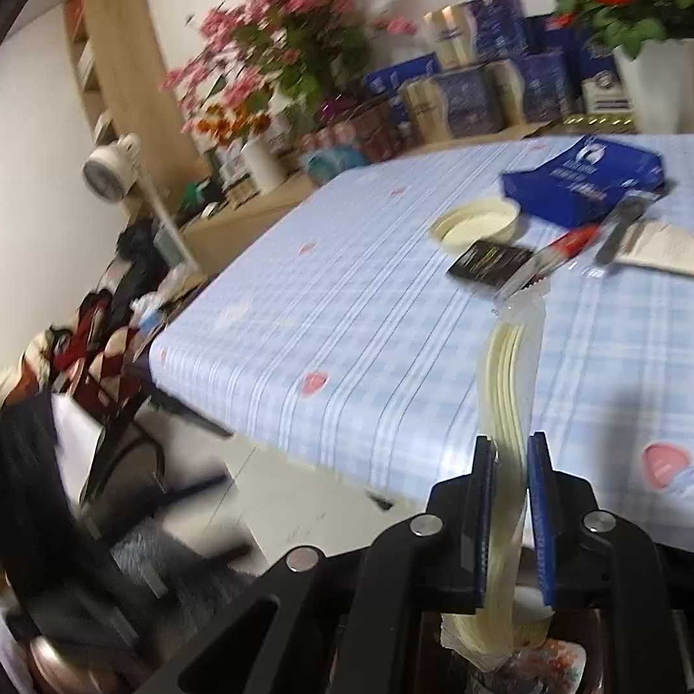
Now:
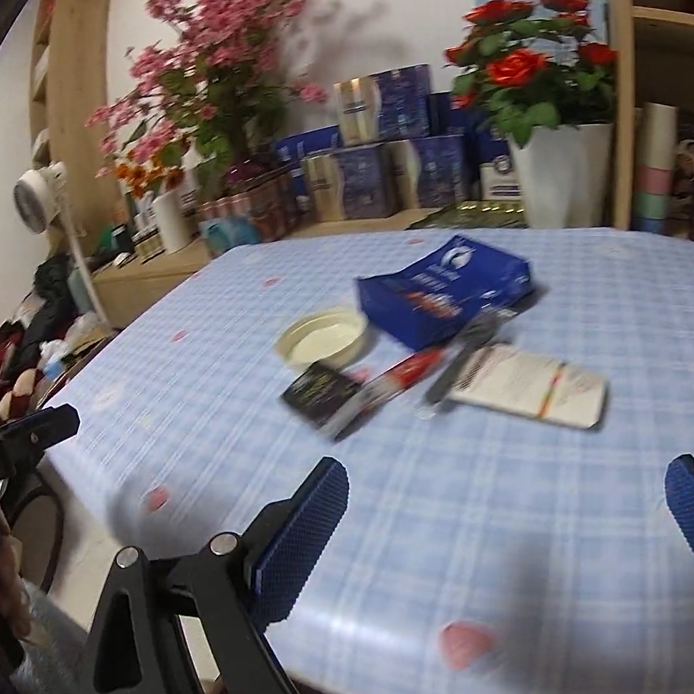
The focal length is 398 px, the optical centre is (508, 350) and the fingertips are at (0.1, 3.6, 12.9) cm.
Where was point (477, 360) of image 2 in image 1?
[633, 232]
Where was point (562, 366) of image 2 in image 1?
out of view
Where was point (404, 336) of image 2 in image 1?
[556, 217]
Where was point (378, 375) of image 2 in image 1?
[543, 247]
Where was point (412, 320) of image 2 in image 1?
[567, 201]
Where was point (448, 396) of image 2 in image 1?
[615, 260]
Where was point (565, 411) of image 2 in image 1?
out of view
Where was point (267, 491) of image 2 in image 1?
[445, 353]
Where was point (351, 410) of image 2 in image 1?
[525, 275]
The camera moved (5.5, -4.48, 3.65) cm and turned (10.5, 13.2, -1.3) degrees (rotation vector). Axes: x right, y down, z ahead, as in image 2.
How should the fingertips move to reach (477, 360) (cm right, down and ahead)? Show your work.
Match in image 1: (633, 232)
Lens distortion: too large to triangulate
Depth ≈ 30.3 cm
Right of the camera = (x − centre x) × depth / focal length = (477 − 508) × 30.3 / 398 = -2.4 cm
Down from the camera = (y − centre y) × depth / focal length = (360 − 350) × 30.3 / 398 = 0.8 cm
Offset = (right, down, depth) − fingertips = (-2.4, 0.8, 30.3) − (0.1, 3.6, 12.9) = (-2.5, -2.8, 17.4) cm
Would closing now pinch that exact spot? no
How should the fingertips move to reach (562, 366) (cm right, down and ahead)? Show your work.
Match in image 1: out of view, so can't triangulate
Depth ≈ 29.6 cm
Right of the camera = (x − centre x) × depth / focal length = (562 − 508) × 29.6 / 398 = 4.0 cm
Down from the camera = (y − centre y) × depth / focal length = (366 − 350) × 29.6 / 398 = 1.2 cm
Offset = (right, down, depth) − fingertips = (4.0, 1.2, 29.6) − (0.1, 3.6, 12.9) = (3.9, -2.4, 16.7) cm
Would closing now pinch that exact spot? no
